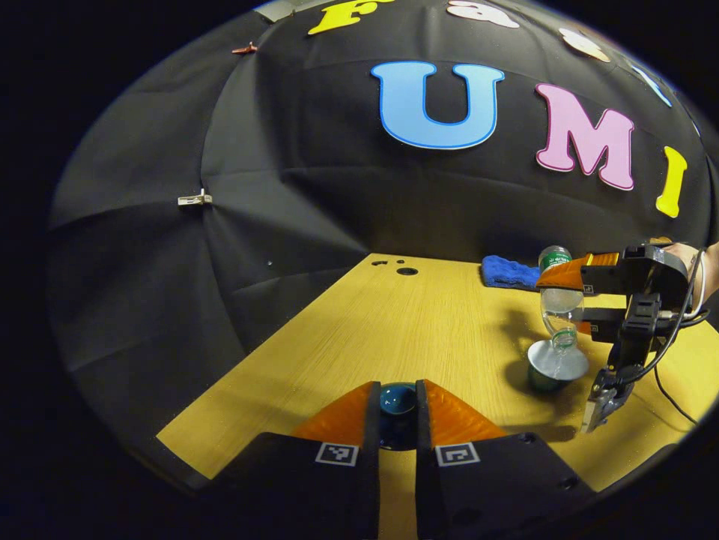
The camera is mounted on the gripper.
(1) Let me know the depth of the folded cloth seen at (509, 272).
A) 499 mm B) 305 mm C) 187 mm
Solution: A
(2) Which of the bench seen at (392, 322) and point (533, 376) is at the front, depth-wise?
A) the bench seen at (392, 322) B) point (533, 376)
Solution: B
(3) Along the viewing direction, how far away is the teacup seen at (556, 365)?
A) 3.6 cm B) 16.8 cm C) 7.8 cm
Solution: B
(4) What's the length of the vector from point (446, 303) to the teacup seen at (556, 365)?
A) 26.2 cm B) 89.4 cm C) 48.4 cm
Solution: A
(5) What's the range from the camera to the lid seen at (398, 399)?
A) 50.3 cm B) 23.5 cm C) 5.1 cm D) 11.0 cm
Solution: D
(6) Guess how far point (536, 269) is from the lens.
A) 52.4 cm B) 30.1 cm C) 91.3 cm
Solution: A
